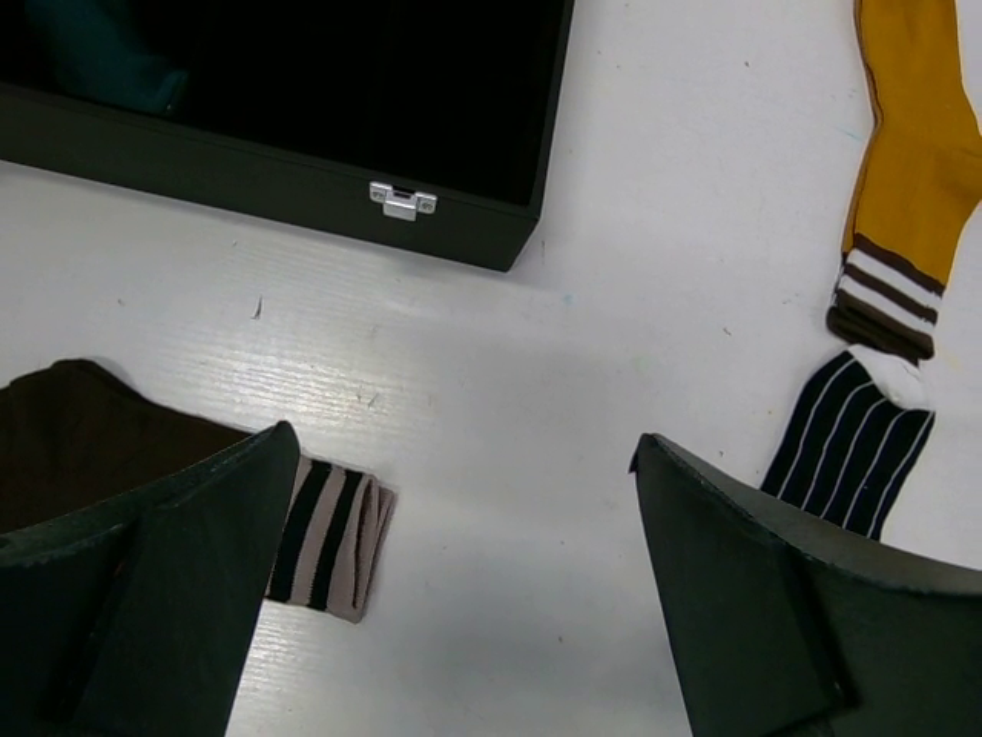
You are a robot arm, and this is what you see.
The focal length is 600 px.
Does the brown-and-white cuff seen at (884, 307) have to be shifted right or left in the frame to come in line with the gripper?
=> Left
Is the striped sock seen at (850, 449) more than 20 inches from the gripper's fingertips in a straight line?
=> Nope
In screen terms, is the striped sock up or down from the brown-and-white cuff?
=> Down
